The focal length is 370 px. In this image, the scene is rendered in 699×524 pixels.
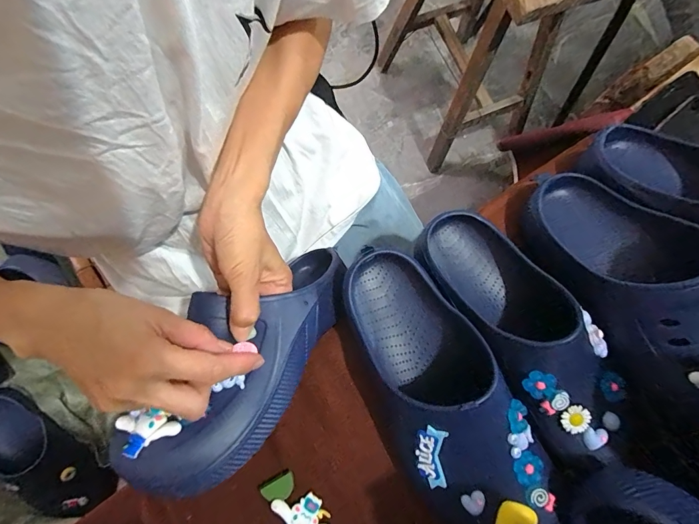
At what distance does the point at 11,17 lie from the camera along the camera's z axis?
158 mm

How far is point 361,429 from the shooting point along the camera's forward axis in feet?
1.181

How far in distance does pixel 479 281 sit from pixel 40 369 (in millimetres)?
950

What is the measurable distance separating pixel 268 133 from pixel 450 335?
0.243 meters

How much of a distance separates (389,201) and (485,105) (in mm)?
634

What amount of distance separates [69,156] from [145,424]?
0.623 ft

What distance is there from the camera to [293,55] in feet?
1.122

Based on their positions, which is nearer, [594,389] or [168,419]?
[168,419]

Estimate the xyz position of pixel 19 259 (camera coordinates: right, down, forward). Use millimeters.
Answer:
(-275, -3, 312)

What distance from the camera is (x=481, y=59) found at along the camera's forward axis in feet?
2.720

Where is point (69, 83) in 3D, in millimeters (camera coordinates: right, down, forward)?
(-143, -91, 191)

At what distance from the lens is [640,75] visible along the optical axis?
1.625 ft

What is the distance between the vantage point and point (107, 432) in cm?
82.4

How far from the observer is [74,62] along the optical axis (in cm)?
18.6

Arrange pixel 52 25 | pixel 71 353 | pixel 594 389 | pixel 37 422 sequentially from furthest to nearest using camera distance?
1. pixel 37 422
2. pixel 594 389
3. pixel 71 353
4. pixel 52 25

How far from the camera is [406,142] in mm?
1152

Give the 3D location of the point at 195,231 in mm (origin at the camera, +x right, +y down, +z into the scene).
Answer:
(-164, -32, 399)

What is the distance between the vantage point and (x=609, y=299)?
1.071 ft

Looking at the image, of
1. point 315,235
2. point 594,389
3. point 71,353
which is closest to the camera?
point 71,353

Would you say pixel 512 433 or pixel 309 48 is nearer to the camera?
pixel 512 433

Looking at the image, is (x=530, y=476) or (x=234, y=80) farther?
(x=530, y=476)

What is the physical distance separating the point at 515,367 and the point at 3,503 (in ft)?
3.172

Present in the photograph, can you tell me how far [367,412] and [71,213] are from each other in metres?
0.299
